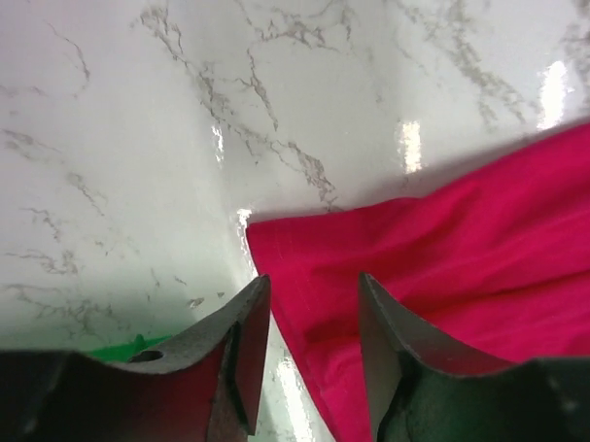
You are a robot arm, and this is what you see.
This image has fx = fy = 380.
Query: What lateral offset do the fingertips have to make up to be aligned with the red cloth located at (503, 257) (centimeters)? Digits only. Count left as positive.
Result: -11.6
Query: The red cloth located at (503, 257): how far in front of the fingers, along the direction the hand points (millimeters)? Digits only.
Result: 55
